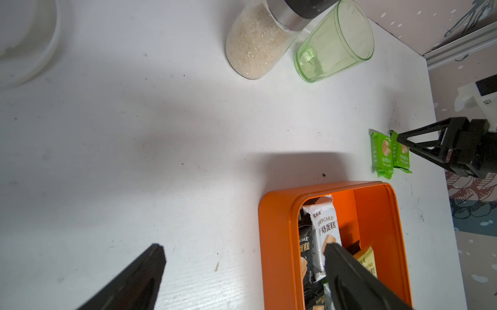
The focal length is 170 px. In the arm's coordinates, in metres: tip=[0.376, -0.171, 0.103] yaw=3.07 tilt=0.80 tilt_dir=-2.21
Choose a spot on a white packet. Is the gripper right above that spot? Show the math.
White packet: at (321, 211)
Spot straight below the gripper: (202, 221)
Error right in the picture ~ 0.129 m
Error up in the picture ~ 0.004 m
Picture right, in the arm's axes = (cos(yaw), sin(yaw)) = (cos(3.07), sin(3.07)) = (-0.997, 0.072)
Picture up, in the arm's axes = (-sin(yaw), cos(yaw)) = (-0.072, -0.997)
Move = error right * picture right + error up * picture up = 0.129 * (-0.997, 0.072) + 0.004 * (-0.072, -0.997) = (-0.129, 0.005) m
Goal = tip + move = (0.376, -0.171) + (-0.129, 0.005) = (0.247, -0.166) m
Length of the move = sqrt((-0.129)**2 + 0.005**2) = 0.129 m
Lined up (within 0.02 m)? 0.129 >= 0.02, so no
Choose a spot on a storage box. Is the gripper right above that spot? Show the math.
Storage box: at (365, 201)
Spot straight below the gripper: (202, 221)
Error right in the picture ~ 0.248 m
Error up in the picture ~ 0.008 m
Picture right, in the arm's axes = (cos(yaw), sin(yaw)) = (cos(3.07), sin(3.07)) = (-0.997, 0.072)
Picture up, in the arm's axes = (-sin(yaw), cos(yaw)) = (-0.072, -0.997)
Move = error right * picture right + error up * picture up = 0.248 * (-0.997, 0.072) + 0.008 * (-0.072, -0.997) = (-0.248, 0.010) m
Goal = tip + move = (0.376, -0.171) + (-0.248, 0.010) = (0.128, -0.161) m
Length of the move = sqrt((-0.248)**2 + 0.010**2) = 0.248 m
Lined up (within 0.02 m)? 0.248 >= 0.02, so no
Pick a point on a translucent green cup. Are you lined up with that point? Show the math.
Translucent green cup: at (337, 46)
Spot straight below the gripper: (202, 221)
Error right in the picture ~ 0.131 m
Error up in the picture ~ 0.179 m
Picture right, in the arm's axes = (cos(yaw), sin(yaw)) = (cos(3.07), sin(3.07)) = (-0.997, 0.072)
Picture up, in the arm's axes = (-sin(yaw), cos(yaw)) = (-0.072, -0.997)
Move = error right * picture right + error up * picture up = 0.131 * (-0.997, 0.072) + 0.179 * (-0.072, -0.997) = (-0.143, -0.169) m
Goal = tip + move = (0.376, -0.171) + (-0.143, -0.169) = (0.233, -0.340) m
Length of the move = sqrt((-0.143)**2 + (-0.169)**2) = 0.221 m
Lined up (within 0.02 m)? 0.221 >= 0.02, so no
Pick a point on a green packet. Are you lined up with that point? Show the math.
Green packet: at (380, 140)
Spot straight below the gripper: (202, 221)
Error right in the picture ~ 0.325 m
Error up in the picture ~ 0.109 m
Picture right, in the arm's axes = (cos(yaw), sin(yaw)) = (cos(3.07), sin(3.07)) = (-0.997, 0.072)
Picture up, in the arm's axes = (-sin(yaw), cos(yaw)) = (-0.072, -0.997)
Move = error right * picture right + error up * picture up = 0.325 * (-0.997, 0.072) + 0.109 * (-0.072, -0.997) = (-0.332, -0.085) m
Goal = tip + move = (0.376, -0.171) + (-0.332, -0.085) = (0.044, -0.256) m
Length of the move = sqrt((-0.332)**2 + (-0.085)**2) = 0.343 m
Lined up (within 0.02 m)? 0.343 >= 0.02, so no
